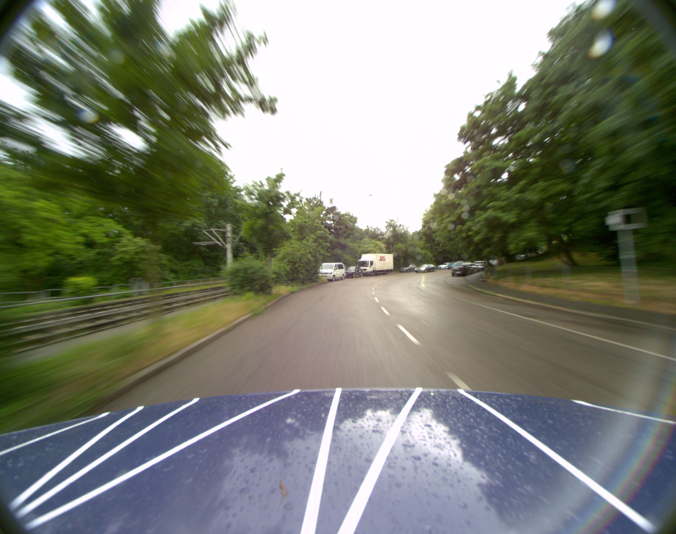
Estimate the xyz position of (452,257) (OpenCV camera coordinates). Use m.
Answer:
(30.61, -3.35, 64.46)

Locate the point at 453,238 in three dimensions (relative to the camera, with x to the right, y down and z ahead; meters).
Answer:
(10.27, -2.75, 21.34)

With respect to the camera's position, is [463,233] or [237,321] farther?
[463,233]

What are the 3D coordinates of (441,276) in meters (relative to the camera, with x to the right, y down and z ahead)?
(12.73, 0.86, 29.58)

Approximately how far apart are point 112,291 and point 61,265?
13772mm

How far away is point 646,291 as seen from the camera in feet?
26.2

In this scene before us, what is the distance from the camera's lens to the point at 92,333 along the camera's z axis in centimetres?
742

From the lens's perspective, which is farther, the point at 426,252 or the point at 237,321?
the point at 426,252

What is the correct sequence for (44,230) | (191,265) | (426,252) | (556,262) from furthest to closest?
(426,252) > (191,265) > (556,262) > (44,230)

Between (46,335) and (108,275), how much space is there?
938 inches

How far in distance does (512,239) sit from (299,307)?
12.1 m

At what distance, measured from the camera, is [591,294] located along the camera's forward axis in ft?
30.5

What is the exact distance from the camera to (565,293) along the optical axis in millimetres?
10343

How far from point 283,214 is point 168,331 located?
9016 mm

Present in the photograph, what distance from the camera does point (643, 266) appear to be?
39.7 feet

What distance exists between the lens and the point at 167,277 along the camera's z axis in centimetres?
2409

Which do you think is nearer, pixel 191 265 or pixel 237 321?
pixel 237 321

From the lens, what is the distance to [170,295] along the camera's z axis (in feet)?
58.7

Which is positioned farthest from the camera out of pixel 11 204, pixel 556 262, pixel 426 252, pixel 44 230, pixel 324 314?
pixel 426 252

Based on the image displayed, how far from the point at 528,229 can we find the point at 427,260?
148ft

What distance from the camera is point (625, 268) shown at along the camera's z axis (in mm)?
12739

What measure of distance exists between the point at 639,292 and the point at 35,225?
31754mm

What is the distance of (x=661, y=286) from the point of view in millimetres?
8452
